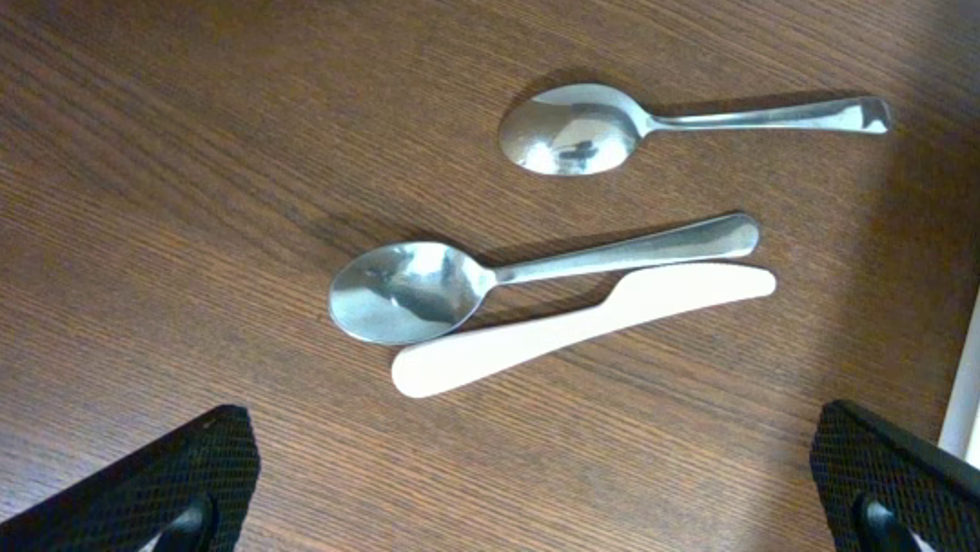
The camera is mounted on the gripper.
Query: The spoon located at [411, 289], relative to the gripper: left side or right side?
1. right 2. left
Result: 2. left
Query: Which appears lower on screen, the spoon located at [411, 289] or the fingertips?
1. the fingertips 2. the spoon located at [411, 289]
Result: 1. the fingertips
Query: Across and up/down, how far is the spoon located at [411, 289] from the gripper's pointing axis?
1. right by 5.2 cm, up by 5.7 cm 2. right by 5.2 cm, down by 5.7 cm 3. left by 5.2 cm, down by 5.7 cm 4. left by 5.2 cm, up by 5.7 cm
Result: 3. left by 5.2 cm, down by 5.7 cm
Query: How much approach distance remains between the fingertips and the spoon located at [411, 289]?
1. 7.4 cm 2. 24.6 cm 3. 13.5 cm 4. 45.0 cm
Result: 3. 13.5 cm
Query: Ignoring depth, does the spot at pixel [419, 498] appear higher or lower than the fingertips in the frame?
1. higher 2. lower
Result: 2. lower
